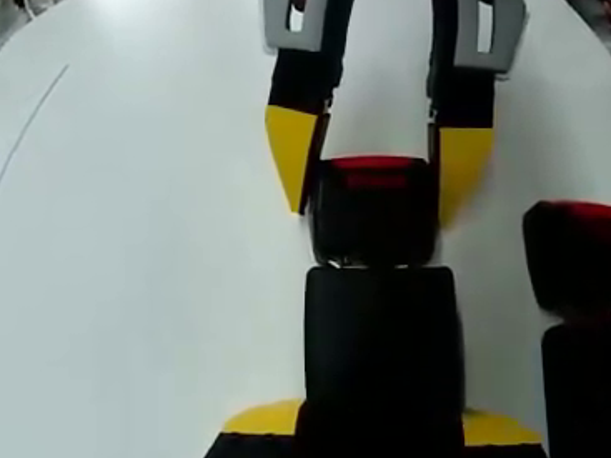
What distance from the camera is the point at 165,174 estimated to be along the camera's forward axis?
18.7 centimetres

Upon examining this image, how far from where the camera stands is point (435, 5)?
111mm

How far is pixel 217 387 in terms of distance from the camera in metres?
0.132

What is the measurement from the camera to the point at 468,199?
0.153 metres

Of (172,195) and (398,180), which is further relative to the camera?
(172,195)

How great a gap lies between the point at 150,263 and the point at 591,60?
34.7 centimetres

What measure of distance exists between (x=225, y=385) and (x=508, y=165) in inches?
6.69

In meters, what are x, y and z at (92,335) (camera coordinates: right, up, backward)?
(-0.110, -0.051, -0.150)

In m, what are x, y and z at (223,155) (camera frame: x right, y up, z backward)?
(-0.045, 0.039, -0.186)

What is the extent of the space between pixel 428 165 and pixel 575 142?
111 mm

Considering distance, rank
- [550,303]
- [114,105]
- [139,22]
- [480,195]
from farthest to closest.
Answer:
[139,22] → [114,105] → [480,195] → [550,303]

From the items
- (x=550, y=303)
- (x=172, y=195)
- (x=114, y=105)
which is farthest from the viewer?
(x=114, y=105)

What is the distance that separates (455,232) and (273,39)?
11.2cm

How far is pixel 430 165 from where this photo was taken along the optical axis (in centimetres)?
13.9

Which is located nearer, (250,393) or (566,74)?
(250,393)

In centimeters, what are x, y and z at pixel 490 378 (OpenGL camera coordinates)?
(7.0, -6.0, -11.6)

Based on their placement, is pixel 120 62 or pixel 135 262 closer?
pixel 135 262

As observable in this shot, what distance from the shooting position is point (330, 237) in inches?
5.39

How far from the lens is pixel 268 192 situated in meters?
0.170

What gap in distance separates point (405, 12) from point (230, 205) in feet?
0.678

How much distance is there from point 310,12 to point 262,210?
0.296 feet

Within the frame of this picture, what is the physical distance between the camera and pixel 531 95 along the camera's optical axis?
181mm

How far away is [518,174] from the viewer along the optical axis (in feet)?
0.511
